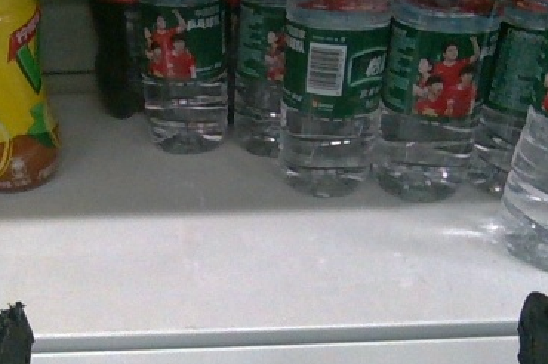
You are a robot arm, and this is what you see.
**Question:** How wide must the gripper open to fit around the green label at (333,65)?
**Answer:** 0.059 metres

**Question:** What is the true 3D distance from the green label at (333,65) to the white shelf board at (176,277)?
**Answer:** 0.156 metres

